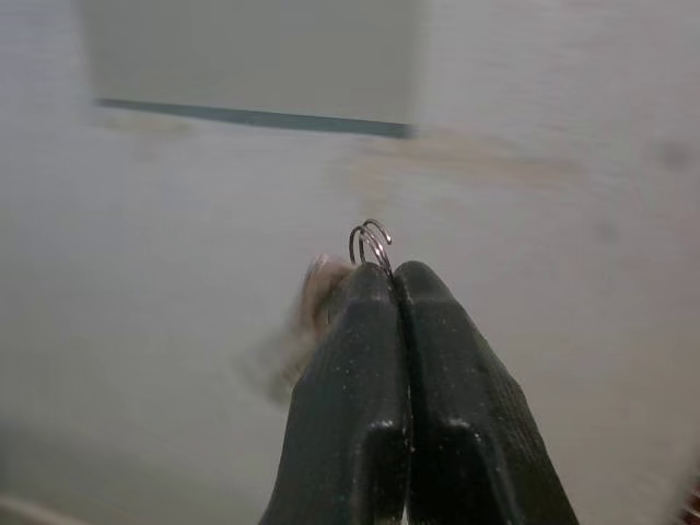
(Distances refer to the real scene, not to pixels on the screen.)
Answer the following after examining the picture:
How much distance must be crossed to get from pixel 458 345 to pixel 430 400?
11 mm

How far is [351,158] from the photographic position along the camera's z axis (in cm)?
37.1

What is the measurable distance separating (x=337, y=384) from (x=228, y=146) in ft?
1.235

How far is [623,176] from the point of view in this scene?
319mm

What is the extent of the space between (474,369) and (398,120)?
0.310 meters

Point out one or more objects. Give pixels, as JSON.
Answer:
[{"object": "key ring", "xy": [369, 242]}]

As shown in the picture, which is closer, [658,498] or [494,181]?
[494,181]

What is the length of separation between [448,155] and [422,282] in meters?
0.284

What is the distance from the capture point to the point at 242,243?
1.435ft

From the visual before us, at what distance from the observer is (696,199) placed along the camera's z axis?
0.311 m

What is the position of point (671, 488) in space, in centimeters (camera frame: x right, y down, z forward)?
(29.6, 21.3, 40.8)

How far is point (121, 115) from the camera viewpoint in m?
0.422

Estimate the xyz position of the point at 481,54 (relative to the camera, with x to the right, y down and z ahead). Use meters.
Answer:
(0.093, -0.144, 0.312)

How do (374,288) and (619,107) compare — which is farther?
(619,107)

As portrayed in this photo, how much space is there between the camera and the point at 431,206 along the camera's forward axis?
0.367 metres

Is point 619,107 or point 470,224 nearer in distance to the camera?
point 619,107

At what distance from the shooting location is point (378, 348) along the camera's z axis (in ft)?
0.215

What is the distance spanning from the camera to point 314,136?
14.65 inches
